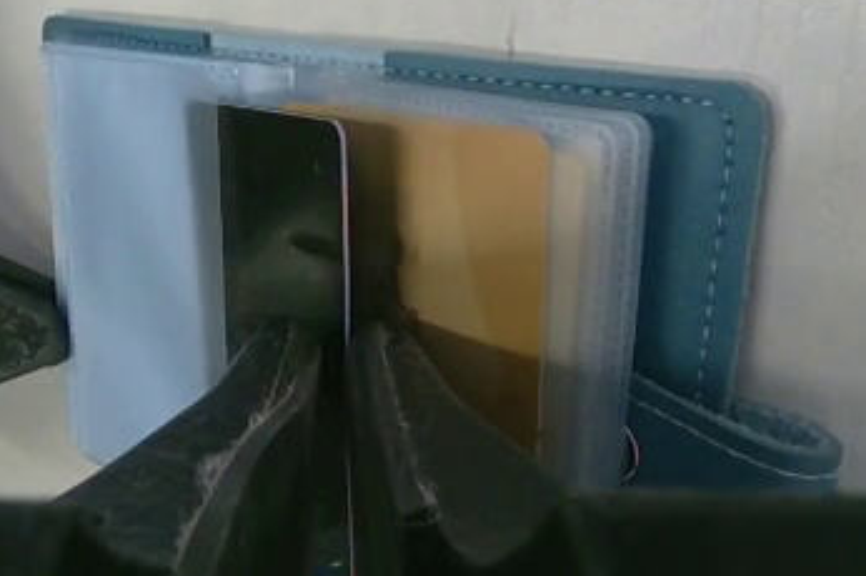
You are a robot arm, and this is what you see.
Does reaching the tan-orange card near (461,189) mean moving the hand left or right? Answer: right
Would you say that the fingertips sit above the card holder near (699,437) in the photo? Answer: yes
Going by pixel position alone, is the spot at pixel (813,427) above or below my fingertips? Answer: below
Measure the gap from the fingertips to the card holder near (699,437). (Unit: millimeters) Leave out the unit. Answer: 53
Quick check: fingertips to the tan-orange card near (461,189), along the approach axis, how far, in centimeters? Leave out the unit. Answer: 1.2
